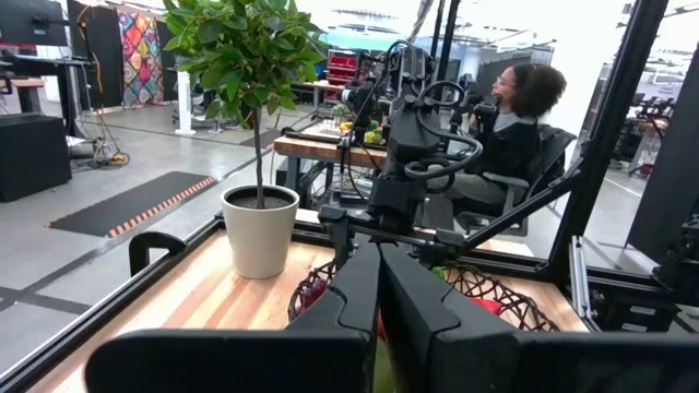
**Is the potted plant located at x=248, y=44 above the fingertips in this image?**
Yes.

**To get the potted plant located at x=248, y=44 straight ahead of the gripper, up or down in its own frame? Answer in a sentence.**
Move up.

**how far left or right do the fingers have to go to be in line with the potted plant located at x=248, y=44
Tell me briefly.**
From here, 145 mm left.

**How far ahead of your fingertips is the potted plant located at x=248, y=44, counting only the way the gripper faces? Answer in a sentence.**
I'd say 397 mm.

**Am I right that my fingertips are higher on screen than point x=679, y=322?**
Yes.

